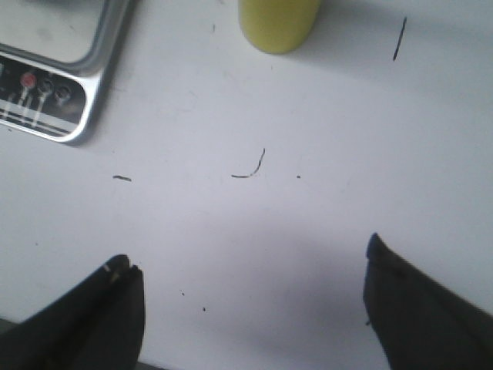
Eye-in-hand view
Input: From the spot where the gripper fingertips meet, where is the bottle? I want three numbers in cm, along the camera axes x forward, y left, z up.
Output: [15.9, -2.0, 14.0]
